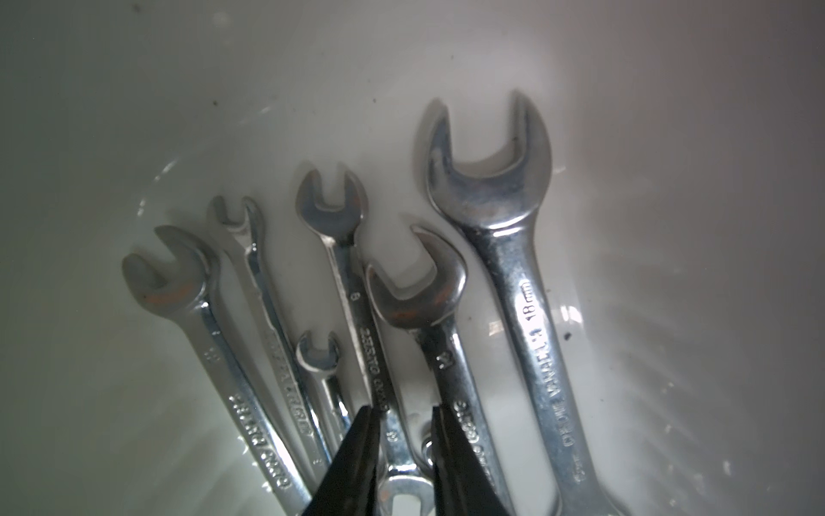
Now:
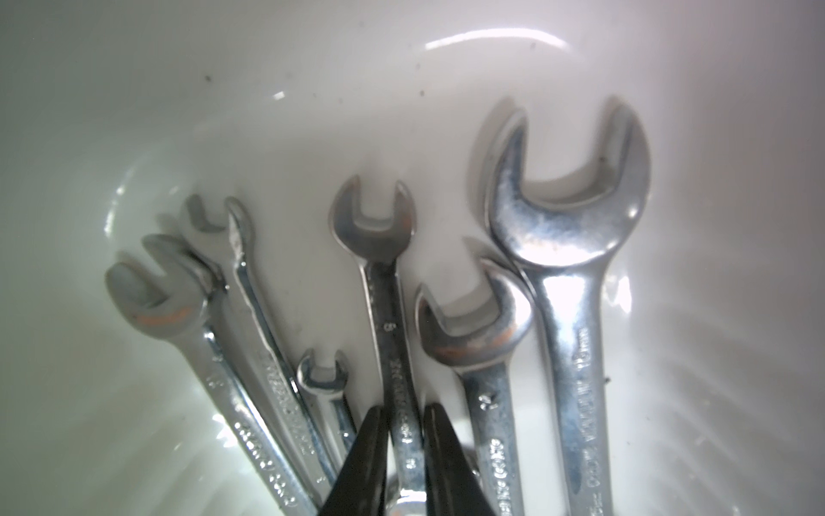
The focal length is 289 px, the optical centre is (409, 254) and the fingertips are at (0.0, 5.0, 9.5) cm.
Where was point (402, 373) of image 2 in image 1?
[371, 341]
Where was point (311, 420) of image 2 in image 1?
[309, 399]
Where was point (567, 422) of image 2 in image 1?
[532, 379]
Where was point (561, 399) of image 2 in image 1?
[523, 356]
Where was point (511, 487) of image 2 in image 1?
[485, 452]
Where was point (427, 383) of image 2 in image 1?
[396, 354]
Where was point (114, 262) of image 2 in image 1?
[128, 253]
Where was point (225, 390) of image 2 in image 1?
[221, 364]
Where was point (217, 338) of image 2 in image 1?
[214, 313]
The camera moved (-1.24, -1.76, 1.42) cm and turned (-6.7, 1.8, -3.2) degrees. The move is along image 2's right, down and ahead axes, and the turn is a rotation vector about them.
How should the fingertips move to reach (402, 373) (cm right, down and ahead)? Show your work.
Same point in image 1: (371, 341)
Lens distortion: small
With the camera's turn undone = (371, 341) rotated by (6.7, -1.8, 3.2) degrees = (359, 303)
Shift in y = 303 − 373 = -70 px
Pixels from centre = 303 − 254 = 49 px
Depth = (focal length × move down − pixels from centre × move ahead) / shift = (289 × (-1.76) − 49 × 1.42) / (-70) = (-508.64 − 69.58) / (-70) = -578.22 / (-70) = 8.3 cm
Right of the camera ≈ -0.2 cm
Down from the camera ≈ 3.2 cm
From the fingertips = (right, down, depth) − fingertips = (-0.2, 3.2, 8.3) − (0.0, 5.0, 9.5) = (-0.2, -1.8, -1.2) cm
Between the fingers? no
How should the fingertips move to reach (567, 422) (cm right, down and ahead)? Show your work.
Same point in image 1: (532, 379)
Lens distortion: small
With the camera's turn undone = (532, 379) rotated by (6.7, -1.8, 3.2) degrees = (511, 345)
Shift in y = 345 − 422 = -77 px
Pixels from centre = 345 − 254 = 91 px
Depth = (focal length × move down − pixels from centre × move ahead) / shift = (289 × (-1.76) − 91 × 1.42) / (-77) = (-508.64 − 129.22) / (-77) = -637.86 / (-77) = 8.3 cm
Right of the camera ≈ 4.6 cm
Down from the camera ≈ 4.5 cm
From the fingertips = (right, down, depth) − fingertips = (4.6, 4.5, 8.3) − (0.0, 5.0, 9.5) = (4.6, -0.5, -1.2) cm
Between the fingers? maybe
